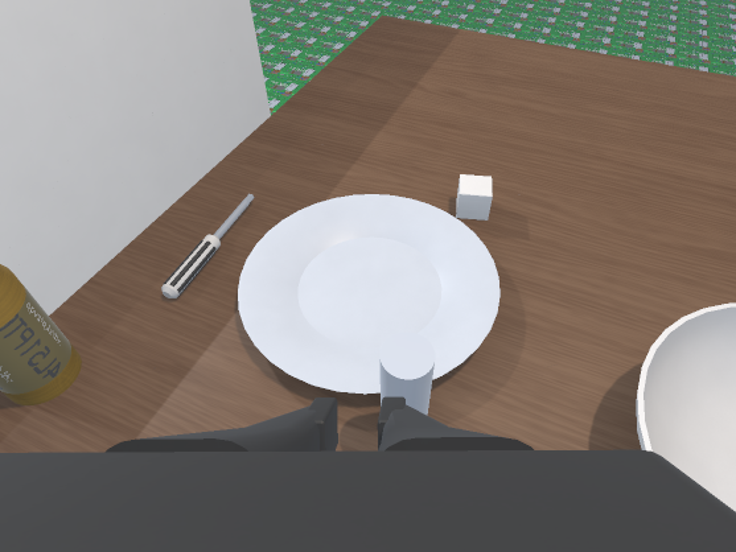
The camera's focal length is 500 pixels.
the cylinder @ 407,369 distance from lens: 9.4 inches
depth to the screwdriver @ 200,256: 15.3 inches
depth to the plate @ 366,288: 14.7 inches
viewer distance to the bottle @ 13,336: 11.2 inches
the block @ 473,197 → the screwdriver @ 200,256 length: 8.8 inches
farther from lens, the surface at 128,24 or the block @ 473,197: The surface at 128,24
